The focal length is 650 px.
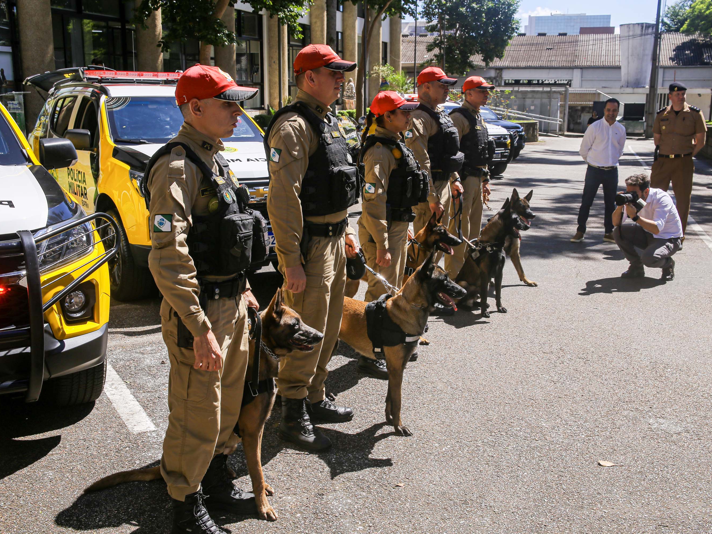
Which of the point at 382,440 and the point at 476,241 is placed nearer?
the point at 382,440

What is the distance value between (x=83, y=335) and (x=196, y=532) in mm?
1397

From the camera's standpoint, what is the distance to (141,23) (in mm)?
13640

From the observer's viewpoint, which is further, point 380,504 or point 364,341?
point 364,341

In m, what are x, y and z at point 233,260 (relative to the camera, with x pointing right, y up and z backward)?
(-0.52, 0.03, -2.73)

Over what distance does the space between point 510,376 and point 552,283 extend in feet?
9.63

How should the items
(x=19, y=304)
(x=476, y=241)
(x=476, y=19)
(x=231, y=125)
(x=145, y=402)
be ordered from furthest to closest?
(x=476, y=19) → (x=476, y=241) → (x=145, y=402) → (x=19, y=304) → (x=231, y=125)

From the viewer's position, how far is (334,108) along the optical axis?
1612 centimetres

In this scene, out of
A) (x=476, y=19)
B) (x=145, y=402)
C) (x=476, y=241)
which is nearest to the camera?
(x=145, y=402)

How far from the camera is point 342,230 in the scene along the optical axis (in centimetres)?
385

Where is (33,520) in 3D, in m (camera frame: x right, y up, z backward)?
(-1.50, -1.18, -2.99)

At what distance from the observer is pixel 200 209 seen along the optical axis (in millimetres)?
2686

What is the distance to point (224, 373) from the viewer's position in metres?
2.93

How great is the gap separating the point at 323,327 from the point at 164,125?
3.94 metres

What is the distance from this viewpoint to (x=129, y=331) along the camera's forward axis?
5.57m

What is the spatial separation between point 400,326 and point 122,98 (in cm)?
453

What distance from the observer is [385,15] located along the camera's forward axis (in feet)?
75.9

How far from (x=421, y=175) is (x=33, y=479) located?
3.23 metres

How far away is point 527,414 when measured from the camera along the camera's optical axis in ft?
13.9

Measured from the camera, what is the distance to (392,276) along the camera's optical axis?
16.9ft

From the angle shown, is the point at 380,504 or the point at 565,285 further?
the point at 565,285

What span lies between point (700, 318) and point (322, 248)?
441 cm

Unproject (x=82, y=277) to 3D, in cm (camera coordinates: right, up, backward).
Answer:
(-148, -5, -349)
